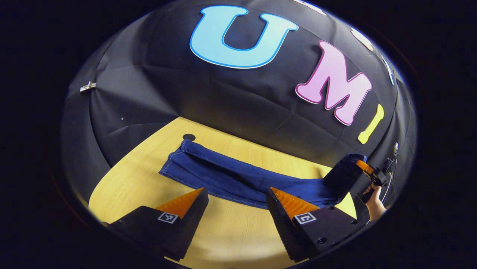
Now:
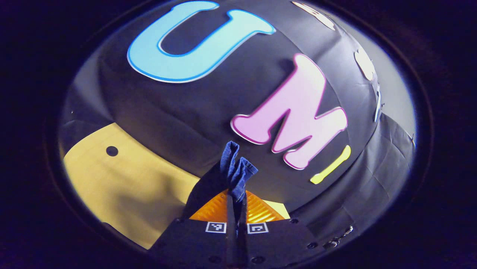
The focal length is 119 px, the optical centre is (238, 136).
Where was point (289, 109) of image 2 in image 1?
[328, 76]
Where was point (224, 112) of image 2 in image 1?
[288, 83]
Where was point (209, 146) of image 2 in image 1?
[281, 111]
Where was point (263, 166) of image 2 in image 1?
[322, 124]
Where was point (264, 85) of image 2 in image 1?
[308, 63]
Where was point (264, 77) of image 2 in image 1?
[306, 58]
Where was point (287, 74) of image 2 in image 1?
[320, 55]
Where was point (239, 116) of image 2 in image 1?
[299, 84]
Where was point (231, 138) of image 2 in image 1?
[296, 102]
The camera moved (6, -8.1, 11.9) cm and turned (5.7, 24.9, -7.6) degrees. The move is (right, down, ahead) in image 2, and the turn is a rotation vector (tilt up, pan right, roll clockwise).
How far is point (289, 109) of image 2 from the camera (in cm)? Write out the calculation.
In image 1: (328, 76)
Lens distortion: too large to triangulate
Estimated depth ≈ 27.4 cm
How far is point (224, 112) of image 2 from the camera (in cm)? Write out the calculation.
In image 1: (288, 83)
Lens distortion: too large to triangulate
Estimated depth ≈ 27.1 cm
